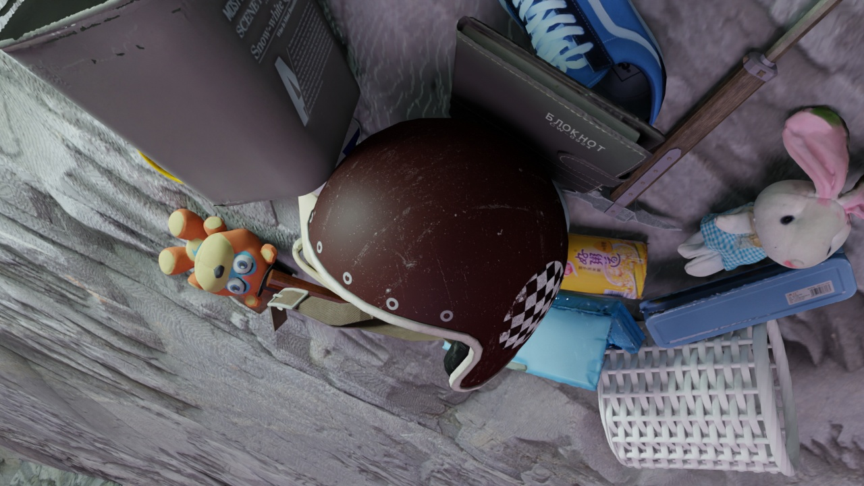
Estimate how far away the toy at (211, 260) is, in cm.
87.1
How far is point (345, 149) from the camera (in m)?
0.633
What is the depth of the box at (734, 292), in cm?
67.6
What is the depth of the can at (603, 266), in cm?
71.1
